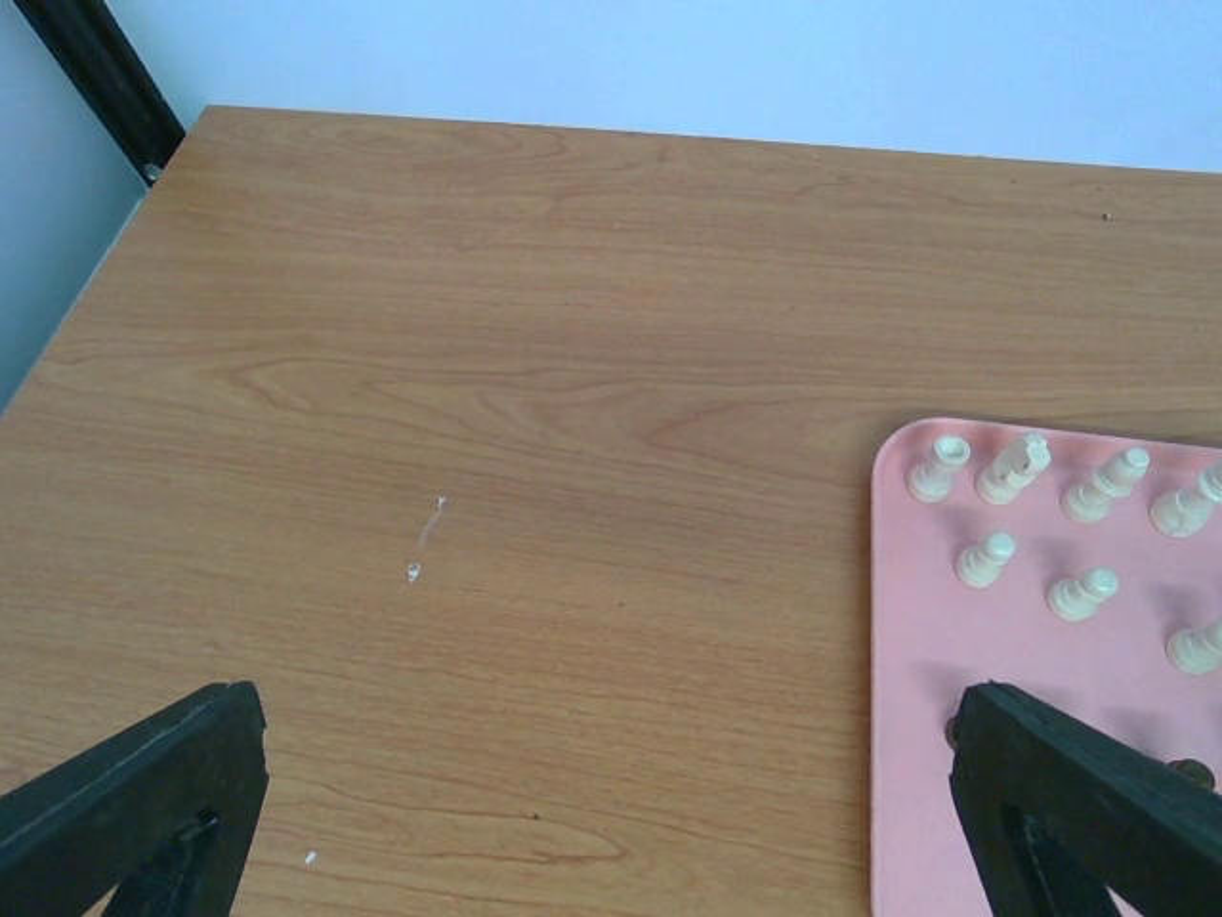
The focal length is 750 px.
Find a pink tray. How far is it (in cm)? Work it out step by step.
Position in the image: (948, 635)
Endpoints: (873, 667), (1173, 667)
Size in the image = 1173 - 873 = 300 px
Actual size: about 11.1 cm
Depth = focal length * actual size / size in the image = 750 * 11.1 / 300 = 27.8 cm
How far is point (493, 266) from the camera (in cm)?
39.0
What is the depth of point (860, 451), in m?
0.33
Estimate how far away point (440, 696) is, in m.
0.28
